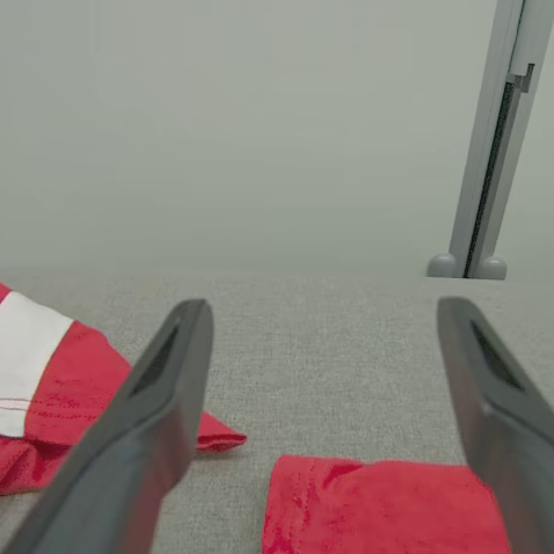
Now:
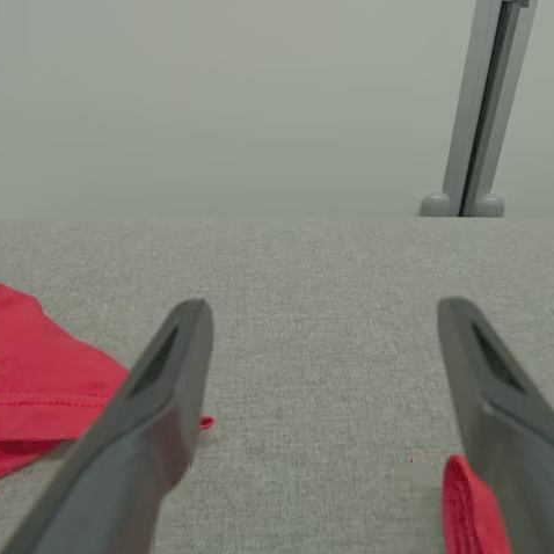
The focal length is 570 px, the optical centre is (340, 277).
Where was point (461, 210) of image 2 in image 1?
[466, 271]
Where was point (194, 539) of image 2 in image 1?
[229, 530]
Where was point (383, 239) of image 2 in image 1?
[390, 296]
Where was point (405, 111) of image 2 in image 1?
[414, 180]
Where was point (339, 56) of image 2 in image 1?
[356, 130]
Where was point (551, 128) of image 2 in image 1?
[549, 199]
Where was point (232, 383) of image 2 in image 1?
[260, 411]
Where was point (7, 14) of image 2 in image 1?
[66, 84]
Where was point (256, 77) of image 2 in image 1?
[282, 146]
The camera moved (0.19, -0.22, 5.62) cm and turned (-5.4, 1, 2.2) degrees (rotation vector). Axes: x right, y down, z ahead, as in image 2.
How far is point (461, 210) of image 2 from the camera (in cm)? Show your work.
Same point in image 1: (466, 271)
Lens distortion: small
Without the rotation = (466, 271) rotated by (5.4, -1, -2.2) degrees = (455, 213)
Disparity in x = 455 − 461 = -6 px, too small to triangulate
Depth by eye ≈ 79.9 cm
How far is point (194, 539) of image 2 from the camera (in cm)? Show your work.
Same point in image 1: (229, 530)
Lens distortion: small
Without the rotation = (229, 530) rotated by (5.4, -1, -2.2) degrees = (231, 473)
Disparity in y = 473 − 539 = -66 px
Pixels from centre = 473 − 277 = 196 px
Depth = (focal length × move down − pixels from centre × move ahead) ÷ disparity = (570 × (-0.22) − 196 × 5.62) ÷ (-66) = (-125.4 − 1101.52) ÷ (-66) = -1226.92 ÷ (-66) = 18.6 cm
